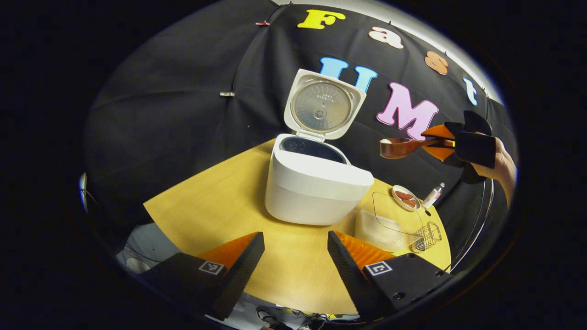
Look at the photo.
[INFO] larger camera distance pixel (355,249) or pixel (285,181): pixel (285,181)
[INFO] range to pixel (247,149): 0.98 m
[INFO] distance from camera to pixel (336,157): 0.46 m
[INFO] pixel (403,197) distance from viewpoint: 0.60 m
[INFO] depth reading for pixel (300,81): 0.38 m
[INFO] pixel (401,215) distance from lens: 0.49 m
